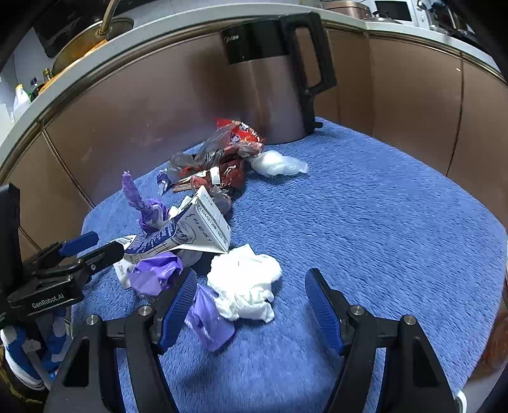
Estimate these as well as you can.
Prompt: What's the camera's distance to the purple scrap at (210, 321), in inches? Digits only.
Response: 5.1

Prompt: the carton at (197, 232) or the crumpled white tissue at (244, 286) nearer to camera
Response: crumpled white tissue

